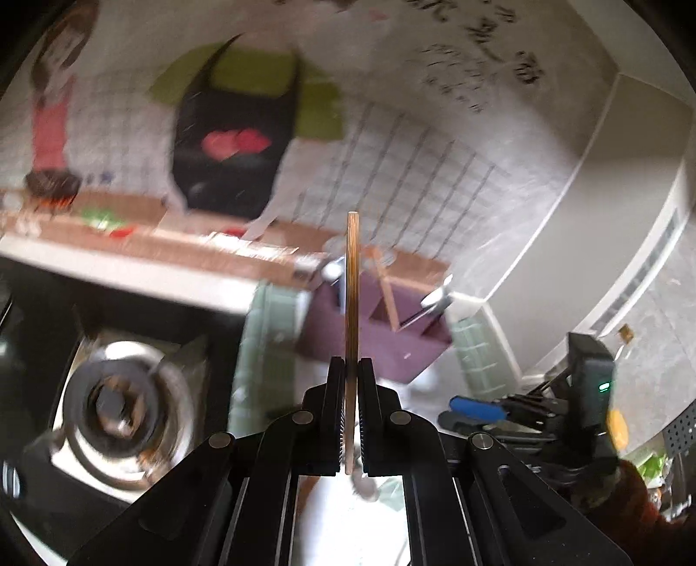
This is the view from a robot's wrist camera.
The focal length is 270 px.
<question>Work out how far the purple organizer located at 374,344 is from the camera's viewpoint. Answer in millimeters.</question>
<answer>317 mm or so.</answer>
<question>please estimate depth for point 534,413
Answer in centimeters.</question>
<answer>The camera is 19 cm from point 534,413.</answer>
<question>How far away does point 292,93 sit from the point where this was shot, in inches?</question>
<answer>Point 292,93 sits about 10 in away.</answer>
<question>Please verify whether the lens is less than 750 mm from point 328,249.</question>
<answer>yes</answer>
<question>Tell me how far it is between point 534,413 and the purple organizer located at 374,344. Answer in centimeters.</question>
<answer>Best guess: 20 cm.</answer>
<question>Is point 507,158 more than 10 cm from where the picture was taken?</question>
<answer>yes</answer>
